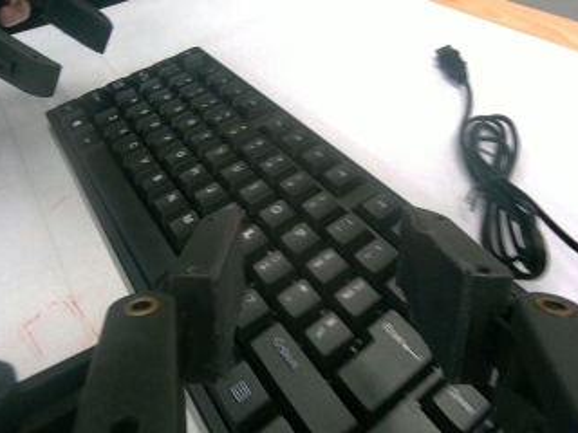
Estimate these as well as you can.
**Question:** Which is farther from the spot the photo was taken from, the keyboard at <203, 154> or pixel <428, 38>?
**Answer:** Pixel <428, 38>.

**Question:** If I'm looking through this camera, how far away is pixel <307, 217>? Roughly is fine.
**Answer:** 19 cm.

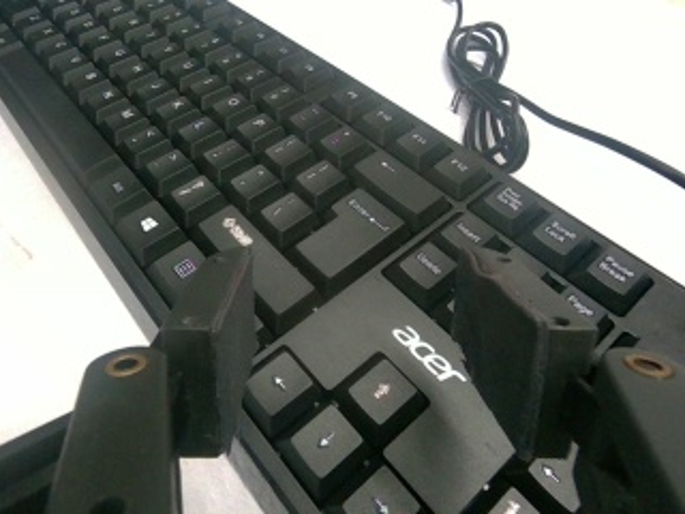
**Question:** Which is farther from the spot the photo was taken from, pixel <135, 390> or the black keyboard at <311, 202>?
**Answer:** The black keyboard at <311, 202>.

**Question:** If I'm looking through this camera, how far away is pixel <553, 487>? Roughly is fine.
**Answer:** 11 cm.

